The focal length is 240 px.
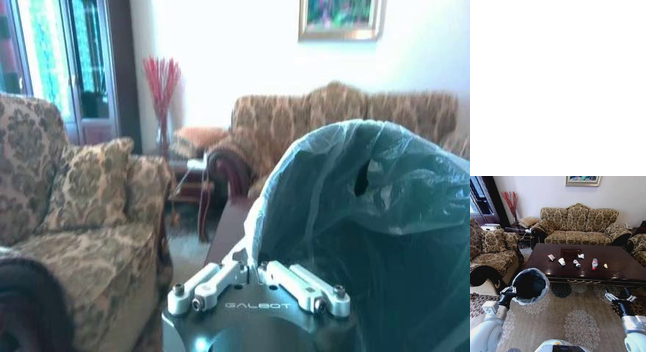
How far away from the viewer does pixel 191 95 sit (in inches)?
107.49

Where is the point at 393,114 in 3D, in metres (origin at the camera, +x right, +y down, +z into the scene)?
(1.457, -0.443, 2.191)

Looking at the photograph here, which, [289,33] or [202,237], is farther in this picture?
[289,33]

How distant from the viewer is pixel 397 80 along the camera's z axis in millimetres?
2449

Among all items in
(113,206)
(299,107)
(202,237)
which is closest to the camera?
(113,206)

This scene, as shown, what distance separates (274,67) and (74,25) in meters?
2.032

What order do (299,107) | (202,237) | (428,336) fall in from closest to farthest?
1. (428,336)
2. (202,237)
3. (299,107)

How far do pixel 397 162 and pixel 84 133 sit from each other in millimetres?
2891

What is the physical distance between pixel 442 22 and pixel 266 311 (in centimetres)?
319.3

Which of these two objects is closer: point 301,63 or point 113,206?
point 113,206

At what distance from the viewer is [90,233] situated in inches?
46.35

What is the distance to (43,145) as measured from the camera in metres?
1.328

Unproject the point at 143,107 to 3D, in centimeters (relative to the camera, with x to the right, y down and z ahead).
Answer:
(-110.7, -61.8, 282.0)

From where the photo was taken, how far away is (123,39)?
8.239ft

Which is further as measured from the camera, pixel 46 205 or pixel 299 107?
pixel 299 107

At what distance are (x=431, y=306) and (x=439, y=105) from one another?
2590 mm

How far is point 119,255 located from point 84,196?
0.404 meters

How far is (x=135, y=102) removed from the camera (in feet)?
8.958

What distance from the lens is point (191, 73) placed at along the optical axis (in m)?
2.689

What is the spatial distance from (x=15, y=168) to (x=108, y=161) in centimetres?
40.8

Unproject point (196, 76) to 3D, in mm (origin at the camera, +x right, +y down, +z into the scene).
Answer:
(-451, -861, 2686)

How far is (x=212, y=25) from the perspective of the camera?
8.458 ft

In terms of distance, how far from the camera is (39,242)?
112.4 centimetres
